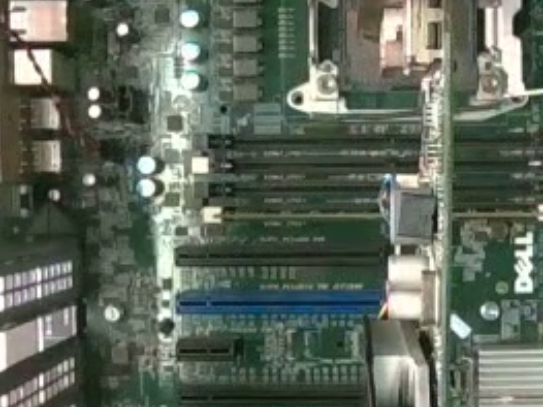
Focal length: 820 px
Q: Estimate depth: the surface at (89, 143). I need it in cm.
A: 35.2 centimetres
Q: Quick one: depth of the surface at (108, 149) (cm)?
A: 36.7 centimetres
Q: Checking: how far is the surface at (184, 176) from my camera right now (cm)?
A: 36.4 centimetres
